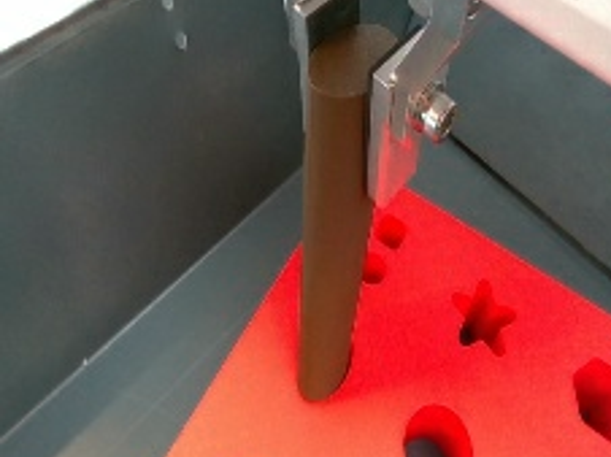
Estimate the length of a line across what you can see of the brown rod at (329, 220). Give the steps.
Real size: about 15.0 cm
Opposite edges: (307, 398), (354, 28)
Size in the image = sqrt((354 - 307)^2 + (398 - 28)^2) = 373 px
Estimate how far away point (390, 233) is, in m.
0.290
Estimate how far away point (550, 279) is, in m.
0.259
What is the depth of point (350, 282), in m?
0.165
